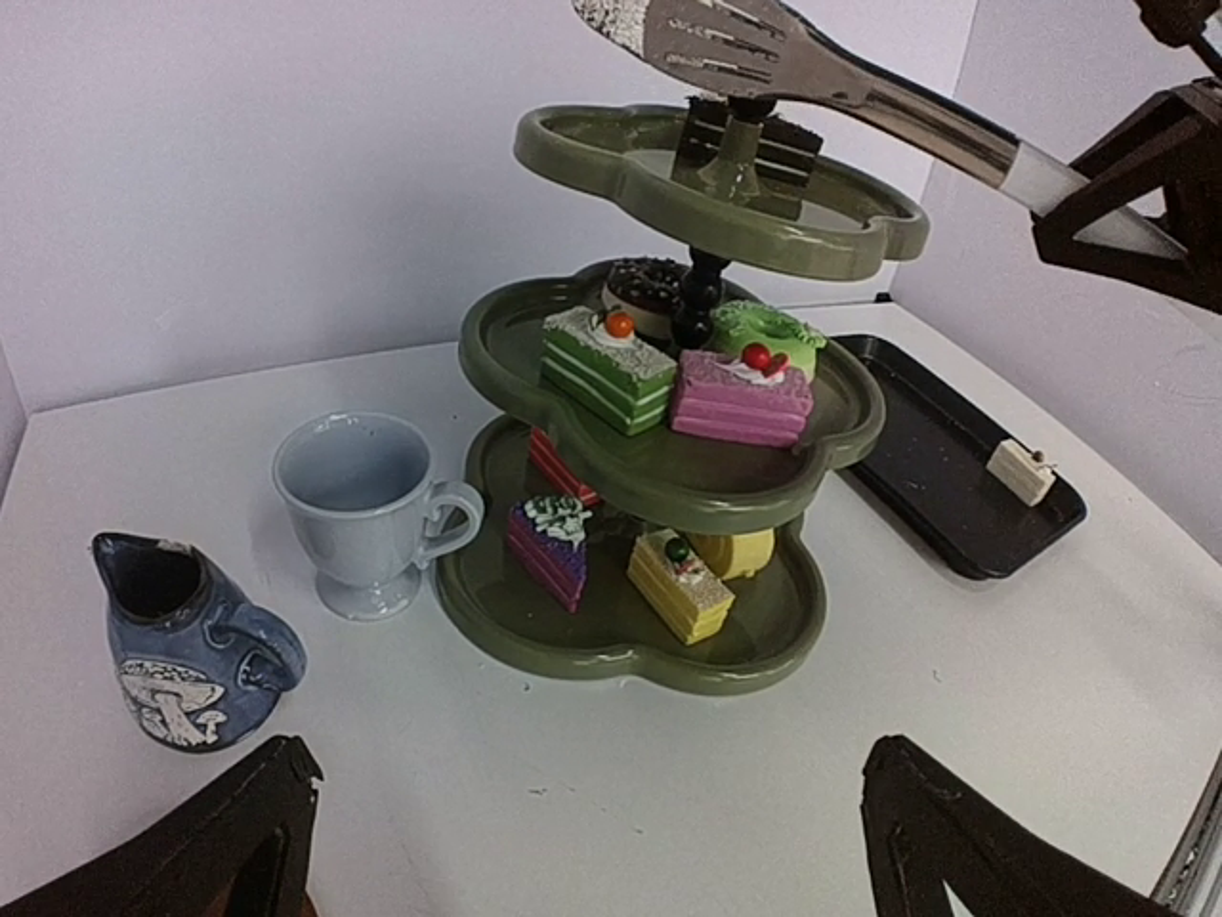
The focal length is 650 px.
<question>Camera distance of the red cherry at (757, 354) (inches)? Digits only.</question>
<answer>11.8</answer>
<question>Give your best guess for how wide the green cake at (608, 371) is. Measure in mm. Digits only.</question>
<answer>43</answer>
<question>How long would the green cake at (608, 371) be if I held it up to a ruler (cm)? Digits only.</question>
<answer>7.2</answer>
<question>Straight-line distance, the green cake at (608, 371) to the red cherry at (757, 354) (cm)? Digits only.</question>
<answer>7.1</answer>
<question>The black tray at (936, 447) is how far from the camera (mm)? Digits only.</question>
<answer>597</answer>
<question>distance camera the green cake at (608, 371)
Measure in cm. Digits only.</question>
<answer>29.8</answer>
